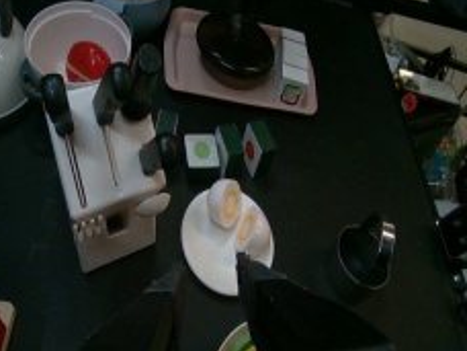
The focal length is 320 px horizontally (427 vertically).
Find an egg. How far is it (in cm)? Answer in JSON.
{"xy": [224, 200], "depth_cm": 33.1}
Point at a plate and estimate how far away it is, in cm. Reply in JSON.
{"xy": [209, 251], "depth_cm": 33.6}
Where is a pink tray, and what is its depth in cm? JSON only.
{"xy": [183, 68], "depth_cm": 46.4}
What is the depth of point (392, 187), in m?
0.43
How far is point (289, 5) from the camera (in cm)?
58.5
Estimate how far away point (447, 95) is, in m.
0.86
